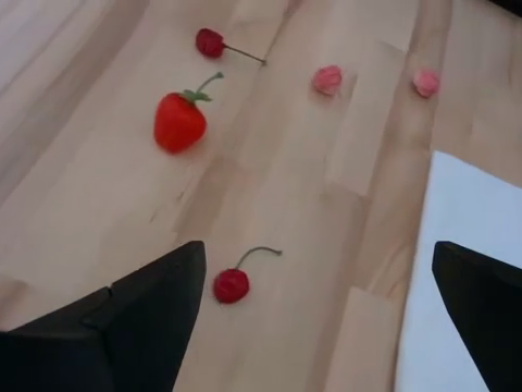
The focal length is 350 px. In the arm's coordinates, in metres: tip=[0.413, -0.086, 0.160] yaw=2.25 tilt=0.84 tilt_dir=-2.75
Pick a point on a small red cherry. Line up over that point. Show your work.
Small red cherry: pixel (232, 282)
Spot straight below the gripper: (236, 320)
Error right in the picture: about -0.007 m
Error up in the picture: about 0.023 m
Picture right, in the arm's axes = (cos(yaw), sin(yaw)) = (cos(2.25), sin(2.25)) = (-0.628, 0.778)
Picture up, in the arm's axes = (-sin(yaw), cos(yaw)) = (-0.778, -0.628)
Move = error right * picture right + error up * picture up = -0.007 * (-0.628, 0.778) + 0.023 * (-0.778, -0.628) = (-0.013, -0.020) m
New position = tip + move = (0.413, -0.086) + (-0.013, -0.020) = (0.400, -0.106) m
Length of the move = sqrt((-0.013)^2 + (-0.020)^2) = 0.024 m
Lined up to begin with (within 0.02 m)? 0.024 >= 0.02, so no
